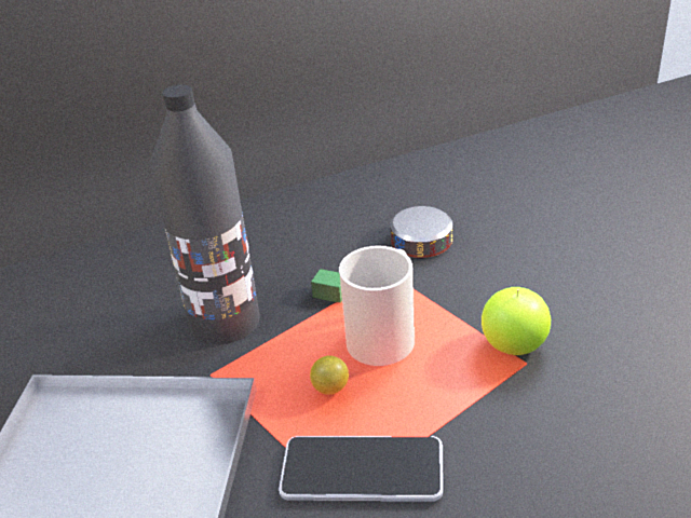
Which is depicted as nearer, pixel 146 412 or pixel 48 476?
pixel 48 476

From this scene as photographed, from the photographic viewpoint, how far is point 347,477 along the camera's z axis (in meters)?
0.82

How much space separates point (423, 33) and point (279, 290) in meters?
0.58

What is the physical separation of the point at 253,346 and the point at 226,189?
0.679ft

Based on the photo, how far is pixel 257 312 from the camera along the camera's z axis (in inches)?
40.43

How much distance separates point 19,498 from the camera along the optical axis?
0.84 metres

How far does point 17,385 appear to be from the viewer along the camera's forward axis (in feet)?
3.20

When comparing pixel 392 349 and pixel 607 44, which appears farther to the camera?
pixel 607 44

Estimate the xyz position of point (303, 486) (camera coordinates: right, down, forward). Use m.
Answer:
(-0.041, 0.223, 0.815)

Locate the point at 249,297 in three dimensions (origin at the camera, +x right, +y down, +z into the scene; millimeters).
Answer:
(-114, 46, 997)

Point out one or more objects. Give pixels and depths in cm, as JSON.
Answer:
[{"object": "mug", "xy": [378, 309], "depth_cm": 90.4}, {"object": "can", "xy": [421, 232], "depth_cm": 110.6}, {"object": "bottle", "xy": [204, 222], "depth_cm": 90.3}, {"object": "ball", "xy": [328, 375], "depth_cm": 89.7}]

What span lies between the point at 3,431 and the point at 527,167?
0.83 m

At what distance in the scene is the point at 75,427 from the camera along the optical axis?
35.76 inches

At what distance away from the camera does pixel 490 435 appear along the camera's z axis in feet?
2.82

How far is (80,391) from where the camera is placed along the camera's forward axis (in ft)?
3.13

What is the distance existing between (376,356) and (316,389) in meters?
0.08

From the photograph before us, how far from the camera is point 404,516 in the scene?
2.587 feet

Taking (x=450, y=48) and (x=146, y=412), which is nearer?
(x=146, y=412)
